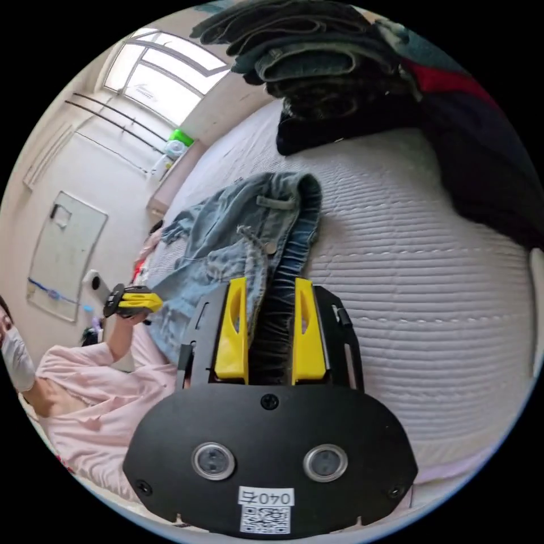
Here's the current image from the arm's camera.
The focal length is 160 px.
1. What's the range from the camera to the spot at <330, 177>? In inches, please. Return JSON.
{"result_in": 9.5}
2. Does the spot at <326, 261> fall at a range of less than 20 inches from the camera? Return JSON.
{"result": true}
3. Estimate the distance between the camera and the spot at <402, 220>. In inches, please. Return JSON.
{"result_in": 5.7}
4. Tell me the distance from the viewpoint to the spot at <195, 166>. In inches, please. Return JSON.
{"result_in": 68.1}
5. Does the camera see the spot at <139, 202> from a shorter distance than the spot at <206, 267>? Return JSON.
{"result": false}
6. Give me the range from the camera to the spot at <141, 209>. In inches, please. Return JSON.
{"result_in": 62.2}
